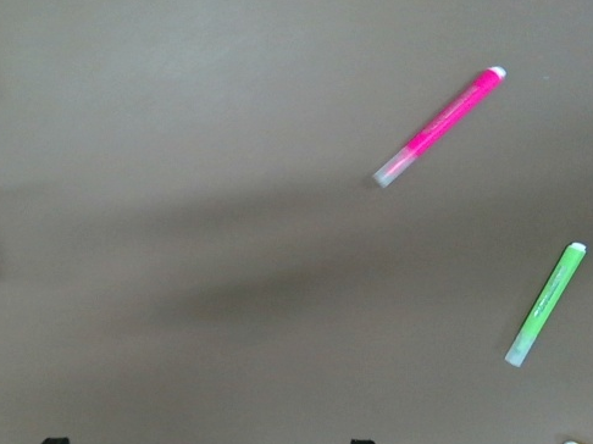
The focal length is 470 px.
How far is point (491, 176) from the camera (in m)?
0.421
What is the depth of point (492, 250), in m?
0.443
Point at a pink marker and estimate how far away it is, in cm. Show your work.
Location: (494, 76)
Edges: (378, 183), (502, 67)
Span in the image = sqrt((502 - 378)**2 + (183 - 67)**2) = 170 px
Real span ~ 13.7 cm
Distance from the camera = focal length * real span / span in the image = 470 * 13.7 / 170 = 37.9 cm
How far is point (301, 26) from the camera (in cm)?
37.5
